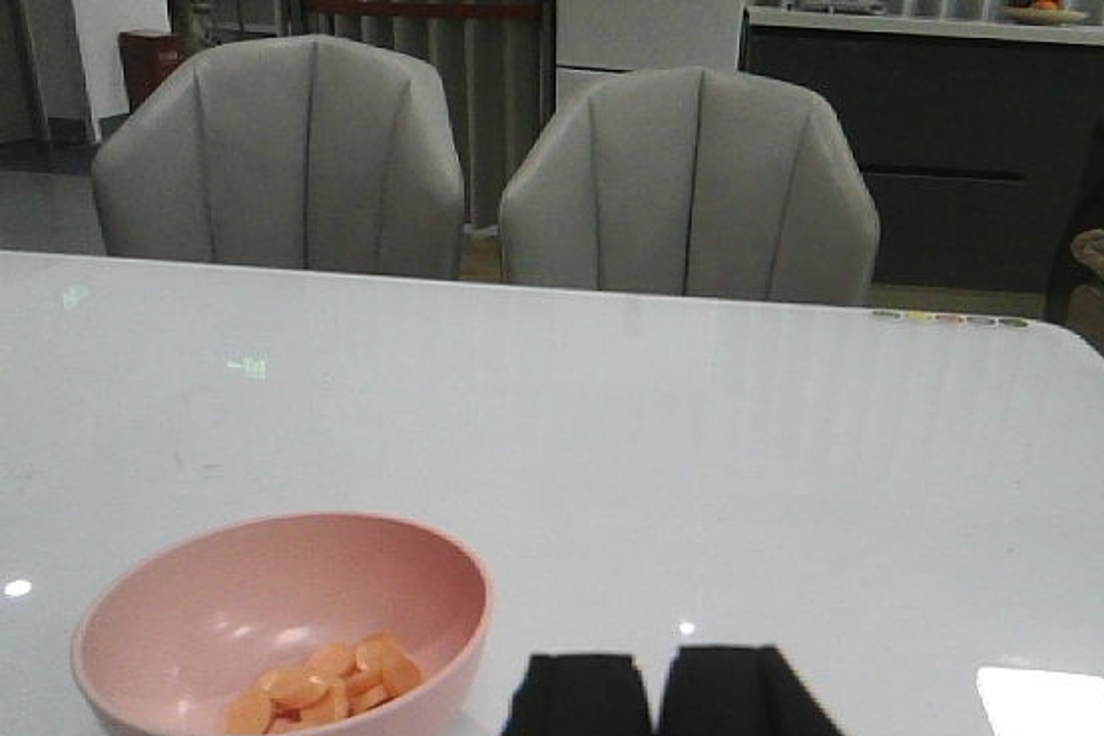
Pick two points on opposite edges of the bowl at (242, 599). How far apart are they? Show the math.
Actual span: about 12.1 cm
Opposite edges: (72, 662), (477, 662)
Span in the image = 477 - 72 = 405 px
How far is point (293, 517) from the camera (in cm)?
38.5
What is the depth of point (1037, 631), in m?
0.45
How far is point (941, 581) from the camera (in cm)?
48.8
